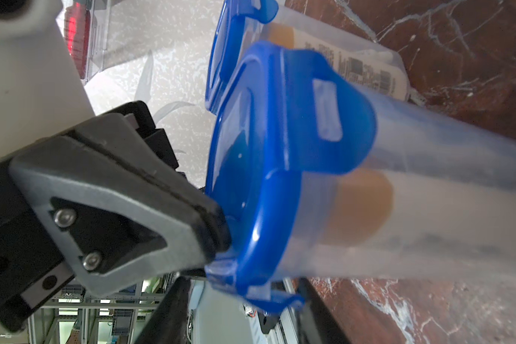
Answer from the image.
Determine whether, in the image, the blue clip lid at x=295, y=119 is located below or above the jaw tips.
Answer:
above
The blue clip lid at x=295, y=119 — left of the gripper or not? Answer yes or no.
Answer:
no
